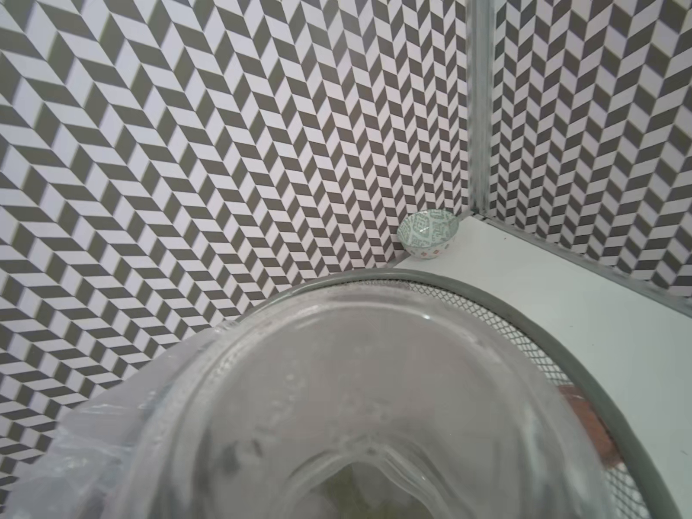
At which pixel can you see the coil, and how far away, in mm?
This photo doesn't show any coil.
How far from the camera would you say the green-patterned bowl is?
531 mm
